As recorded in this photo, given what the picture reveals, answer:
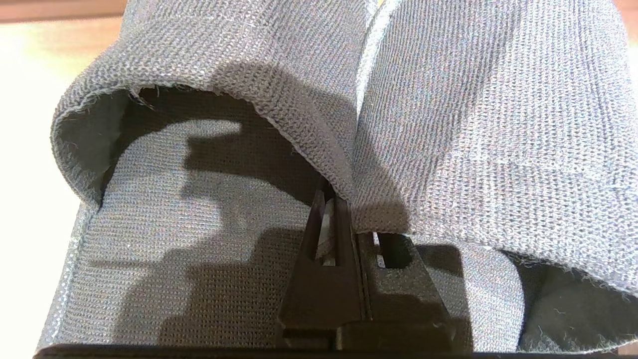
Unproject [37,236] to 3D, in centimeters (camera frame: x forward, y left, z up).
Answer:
(62.3, 55.1, -10.6)

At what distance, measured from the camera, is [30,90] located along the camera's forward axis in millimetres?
612

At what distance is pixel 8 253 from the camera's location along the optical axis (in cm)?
62.8

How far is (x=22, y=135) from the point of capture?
24.33 inches

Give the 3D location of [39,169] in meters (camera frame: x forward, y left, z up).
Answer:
(0.618, 0.542, 0.023)

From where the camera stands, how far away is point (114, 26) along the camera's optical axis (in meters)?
0.599

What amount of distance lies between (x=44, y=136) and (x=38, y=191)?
10.6 centimetres

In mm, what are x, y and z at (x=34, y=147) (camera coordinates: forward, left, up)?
(617, 551, 66)

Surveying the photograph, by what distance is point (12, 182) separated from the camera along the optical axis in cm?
62.3

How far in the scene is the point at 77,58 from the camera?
1.983 feet

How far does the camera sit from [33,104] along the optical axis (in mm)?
614

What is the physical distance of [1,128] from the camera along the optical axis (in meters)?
0.620

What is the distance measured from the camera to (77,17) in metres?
0.591
